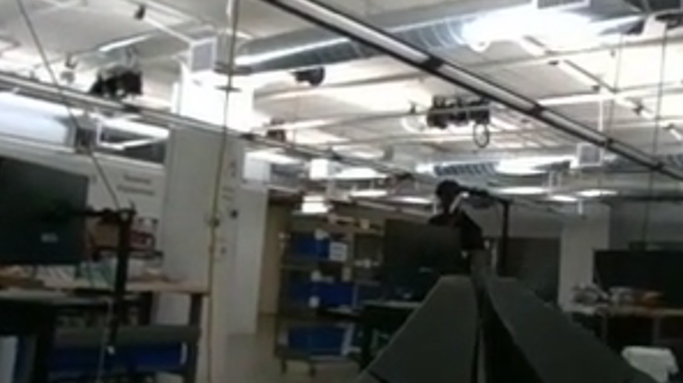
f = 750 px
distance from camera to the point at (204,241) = 534 centimeters
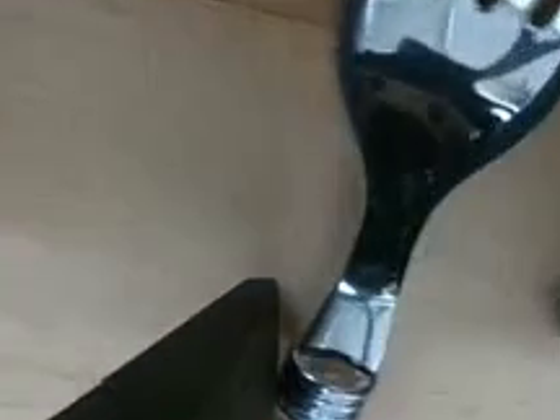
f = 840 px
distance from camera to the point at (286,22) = 9 centimeters
